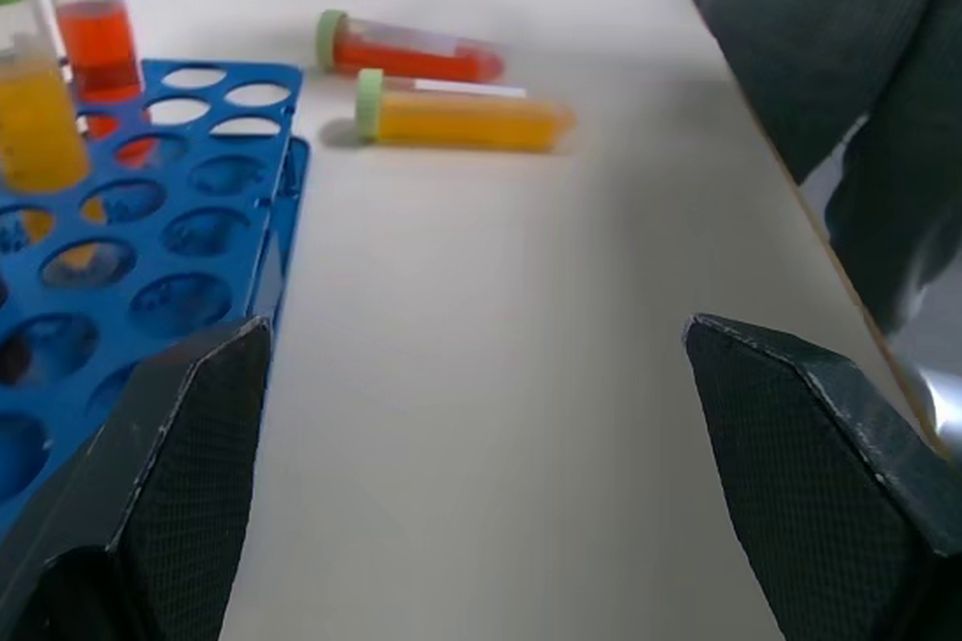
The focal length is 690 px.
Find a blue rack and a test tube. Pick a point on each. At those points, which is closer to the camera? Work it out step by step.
Blue rack: at (171, 243), depth: about 22.8 cm
Test tube: at (404, 111), depth: about 35.3 cm
Comparison: 22.8 < 35.3
Closer to the camera: blue rack
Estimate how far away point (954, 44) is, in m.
0.541
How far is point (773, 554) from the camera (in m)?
0.077
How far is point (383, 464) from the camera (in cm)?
21.5
